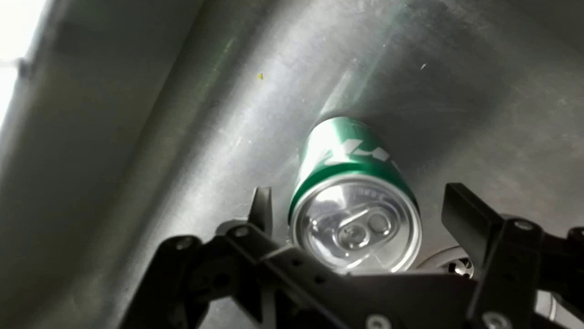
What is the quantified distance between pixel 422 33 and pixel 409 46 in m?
0.011

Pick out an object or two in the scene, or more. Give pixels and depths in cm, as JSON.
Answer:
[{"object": "round drain", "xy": [460, 266], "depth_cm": 27.2}]

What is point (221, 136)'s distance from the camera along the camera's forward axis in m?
0.241

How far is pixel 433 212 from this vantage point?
246mm

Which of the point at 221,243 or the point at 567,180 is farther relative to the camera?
the point at 567,180

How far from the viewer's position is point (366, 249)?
0.504 ft

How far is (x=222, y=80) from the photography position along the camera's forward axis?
0.747 ft

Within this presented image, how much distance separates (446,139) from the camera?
228 millimetres

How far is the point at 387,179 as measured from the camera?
14.5cm

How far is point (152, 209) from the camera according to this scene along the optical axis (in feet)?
0.860

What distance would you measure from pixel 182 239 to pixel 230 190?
0.471 ft

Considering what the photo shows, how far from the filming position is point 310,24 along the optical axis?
0.214 m

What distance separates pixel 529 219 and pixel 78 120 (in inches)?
11.40

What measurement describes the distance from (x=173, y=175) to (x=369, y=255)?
163 millimetres

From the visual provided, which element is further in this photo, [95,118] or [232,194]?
[232,194]

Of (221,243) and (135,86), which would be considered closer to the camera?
(221,243)

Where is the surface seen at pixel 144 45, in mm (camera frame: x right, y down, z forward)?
(-74, -60, 166)

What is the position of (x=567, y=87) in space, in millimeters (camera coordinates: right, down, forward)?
(171, -49, 210)
